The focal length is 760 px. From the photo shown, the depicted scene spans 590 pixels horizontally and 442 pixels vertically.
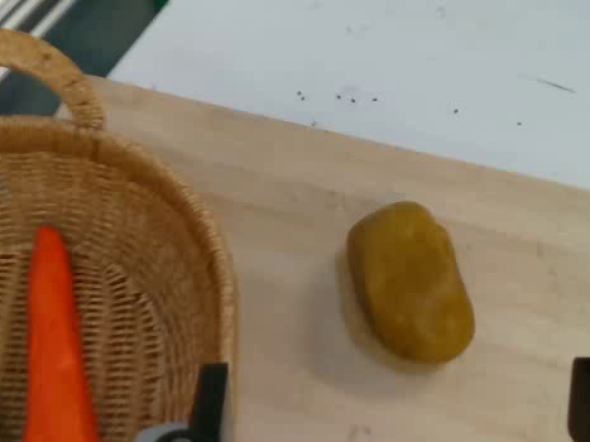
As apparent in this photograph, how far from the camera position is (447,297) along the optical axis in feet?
1.306

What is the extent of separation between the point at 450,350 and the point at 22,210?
266 millimetres

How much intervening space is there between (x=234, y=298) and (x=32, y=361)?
119 millimetres

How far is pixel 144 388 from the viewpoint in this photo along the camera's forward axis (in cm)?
41.5

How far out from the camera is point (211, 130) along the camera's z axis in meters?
0.515

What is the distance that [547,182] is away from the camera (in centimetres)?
48.8

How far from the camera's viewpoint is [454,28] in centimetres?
58.7

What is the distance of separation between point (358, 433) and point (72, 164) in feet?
0.727

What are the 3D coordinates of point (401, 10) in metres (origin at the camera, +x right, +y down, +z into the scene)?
(0.080, -0.160, 0.597)

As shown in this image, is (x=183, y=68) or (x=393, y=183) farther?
(x=183, y=68)

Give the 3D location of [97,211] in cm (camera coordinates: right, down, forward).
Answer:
(-11.9, -0.6, 45.8)

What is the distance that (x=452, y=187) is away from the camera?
1.602ft

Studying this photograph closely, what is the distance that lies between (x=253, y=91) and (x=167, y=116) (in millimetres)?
69

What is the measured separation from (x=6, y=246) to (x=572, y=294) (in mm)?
335

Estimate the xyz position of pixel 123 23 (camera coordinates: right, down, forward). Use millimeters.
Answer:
(-180, -207, 803)

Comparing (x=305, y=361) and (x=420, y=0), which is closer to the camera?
(x=305, y=361)

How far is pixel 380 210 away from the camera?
43.6 cm

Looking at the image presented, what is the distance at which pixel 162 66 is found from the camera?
1.873ft

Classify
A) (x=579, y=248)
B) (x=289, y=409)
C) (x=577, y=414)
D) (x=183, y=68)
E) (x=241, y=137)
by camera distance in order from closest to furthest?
(x=577, y=414) → (x=289, y=409) → (x=579, y=248) → (x=241, y=137) → (x=183, y=68)

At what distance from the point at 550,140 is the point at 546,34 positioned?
0.099 meters

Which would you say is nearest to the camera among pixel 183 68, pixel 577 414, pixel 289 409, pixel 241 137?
pixel 577 414

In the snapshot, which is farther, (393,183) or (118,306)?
(393,183)

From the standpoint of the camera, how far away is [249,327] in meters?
0.441
